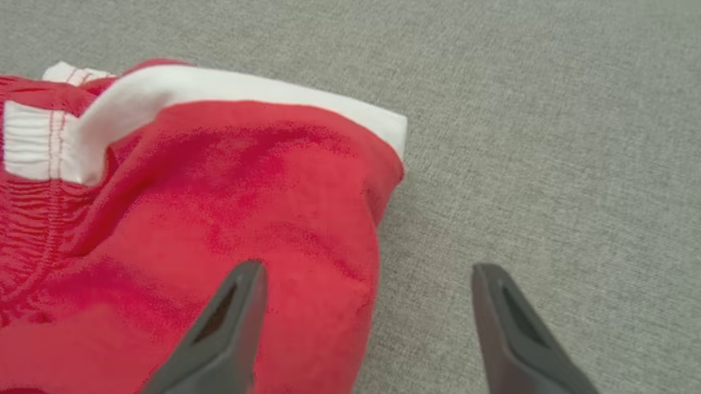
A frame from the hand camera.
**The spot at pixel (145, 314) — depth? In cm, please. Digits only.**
13.4

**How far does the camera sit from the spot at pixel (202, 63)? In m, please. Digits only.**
0.240

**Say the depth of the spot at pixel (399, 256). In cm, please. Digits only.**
17.7

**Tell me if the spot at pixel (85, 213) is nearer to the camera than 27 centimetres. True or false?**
True.

